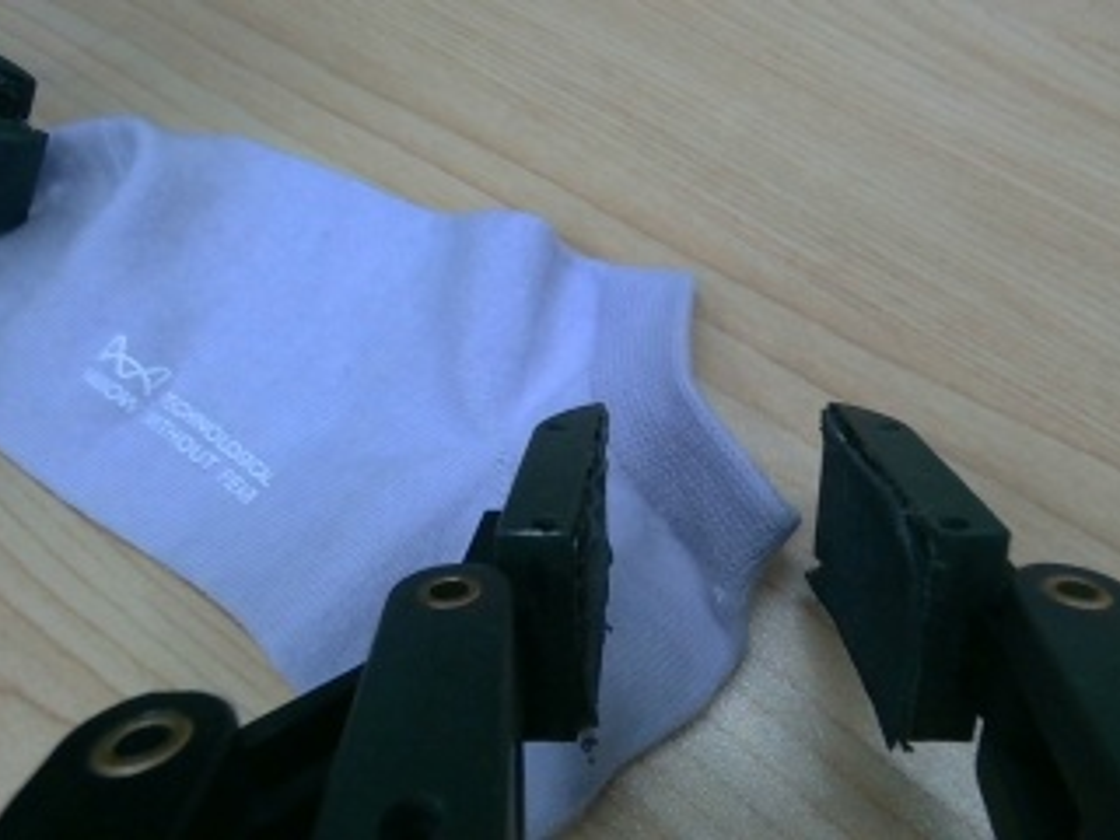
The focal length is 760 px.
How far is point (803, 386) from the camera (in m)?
0.131
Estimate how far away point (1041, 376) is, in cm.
12.8
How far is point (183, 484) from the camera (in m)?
0.126
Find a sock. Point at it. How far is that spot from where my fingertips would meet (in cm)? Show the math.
Where the fingertips would meet: pixel (710, 463), depth: about 11.2 cm
Sock: pixel (267, 355), depth: about 13.9 cm
Ahead = object depth - fingertip depth = 13.9 - 11.2 = 2.7 cm
Right of the fingertips: about -7.9 cm
Down from the fingertips: about -1.8 cm
Straight-line distance = sqrt(ahead^2 + right^2 + down^2) = sqrt(2.7^2 + (-7.9)^2 + (-1.8)^2) = 8.5 cm
